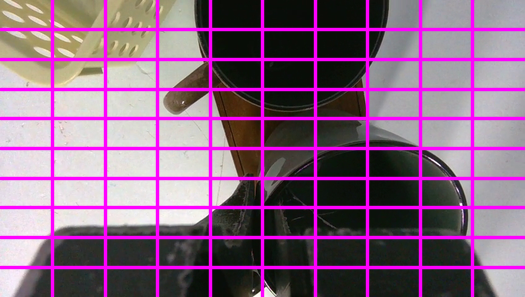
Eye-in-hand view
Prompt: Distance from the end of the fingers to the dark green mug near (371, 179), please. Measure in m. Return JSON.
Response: {"result_m": 0.077}

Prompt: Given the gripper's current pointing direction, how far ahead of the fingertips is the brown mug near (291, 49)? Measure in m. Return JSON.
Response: {"result_m": 0.076}

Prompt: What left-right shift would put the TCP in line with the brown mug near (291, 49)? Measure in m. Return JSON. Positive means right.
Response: {"right_m": 0.017}

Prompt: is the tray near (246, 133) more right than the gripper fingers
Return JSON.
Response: {"result": false}

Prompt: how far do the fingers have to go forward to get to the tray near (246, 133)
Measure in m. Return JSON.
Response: {"result_m": 0.047}

